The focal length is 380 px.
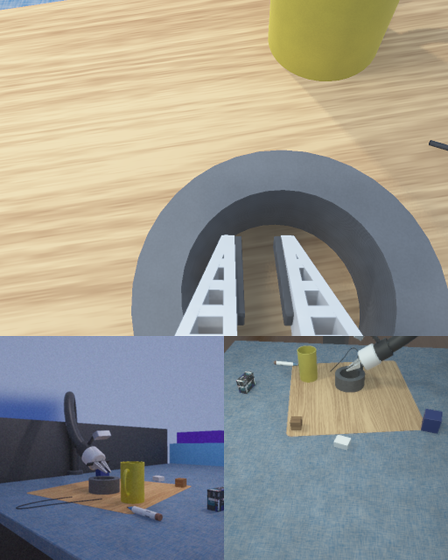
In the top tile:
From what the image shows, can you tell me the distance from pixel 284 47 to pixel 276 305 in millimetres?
144

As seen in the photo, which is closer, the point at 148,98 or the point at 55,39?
the point at 148,98

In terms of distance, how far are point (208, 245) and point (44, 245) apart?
92mm

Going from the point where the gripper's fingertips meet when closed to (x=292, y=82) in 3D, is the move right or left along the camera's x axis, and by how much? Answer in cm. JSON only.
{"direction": "right", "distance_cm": 3.1}

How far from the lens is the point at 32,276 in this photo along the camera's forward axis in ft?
0.624

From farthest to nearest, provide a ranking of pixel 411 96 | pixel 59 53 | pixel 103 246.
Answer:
1. pixel 59 53
2. pixel 411 96
3. pixel 103 246

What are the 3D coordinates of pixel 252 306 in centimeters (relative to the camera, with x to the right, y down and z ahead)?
(1.3, 6.6, 17.8)

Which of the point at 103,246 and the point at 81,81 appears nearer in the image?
the point at 103,246

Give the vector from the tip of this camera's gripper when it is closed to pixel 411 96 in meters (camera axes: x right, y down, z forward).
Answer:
(0.100, -0.066, 0.100)

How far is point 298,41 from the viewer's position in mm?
210

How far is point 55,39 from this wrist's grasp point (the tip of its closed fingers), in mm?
217

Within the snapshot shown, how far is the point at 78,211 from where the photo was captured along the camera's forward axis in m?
0.204

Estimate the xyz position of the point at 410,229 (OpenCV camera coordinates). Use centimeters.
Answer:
(7.0, 2.3, 14.1)

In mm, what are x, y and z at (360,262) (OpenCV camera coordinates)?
(59, 41, 164)

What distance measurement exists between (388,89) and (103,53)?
18.3cm

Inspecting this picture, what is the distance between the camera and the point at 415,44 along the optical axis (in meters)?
0.239

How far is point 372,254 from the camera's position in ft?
0.486

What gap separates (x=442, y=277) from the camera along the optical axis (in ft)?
0.438

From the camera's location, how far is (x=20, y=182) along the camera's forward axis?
0.214 metres

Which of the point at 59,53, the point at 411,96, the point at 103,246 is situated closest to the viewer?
the point at 103,246

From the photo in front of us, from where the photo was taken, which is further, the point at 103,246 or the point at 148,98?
the point at 148,98

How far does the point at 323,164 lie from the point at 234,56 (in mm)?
118

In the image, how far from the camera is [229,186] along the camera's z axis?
15.3cm

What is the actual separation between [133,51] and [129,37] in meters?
0.013

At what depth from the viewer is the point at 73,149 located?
0.221 meters

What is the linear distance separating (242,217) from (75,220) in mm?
93
